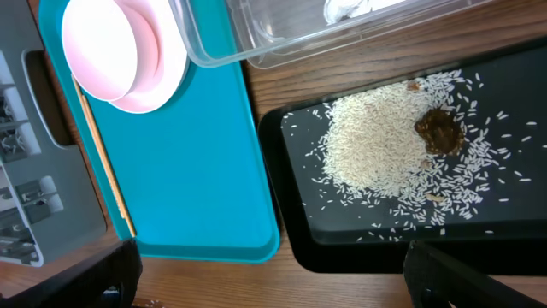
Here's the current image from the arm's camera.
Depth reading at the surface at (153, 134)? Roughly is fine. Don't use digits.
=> Thirty-nine centimetres
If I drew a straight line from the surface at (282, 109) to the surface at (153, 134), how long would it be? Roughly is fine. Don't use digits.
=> Twenty centimetres
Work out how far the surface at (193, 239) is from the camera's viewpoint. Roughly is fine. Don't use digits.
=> Forty-two centimetres
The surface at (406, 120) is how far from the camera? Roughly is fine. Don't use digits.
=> Twenty-six centimetres
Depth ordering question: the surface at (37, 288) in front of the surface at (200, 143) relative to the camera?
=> Yes
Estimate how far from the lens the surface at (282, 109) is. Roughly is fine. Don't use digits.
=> Twenty-nine centimetres
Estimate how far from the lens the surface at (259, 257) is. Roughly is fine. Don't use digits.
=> Thirty-six centimetres
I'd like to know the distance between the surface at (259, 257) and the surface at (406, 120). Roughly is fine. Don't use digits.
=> Twenty-four centimetres
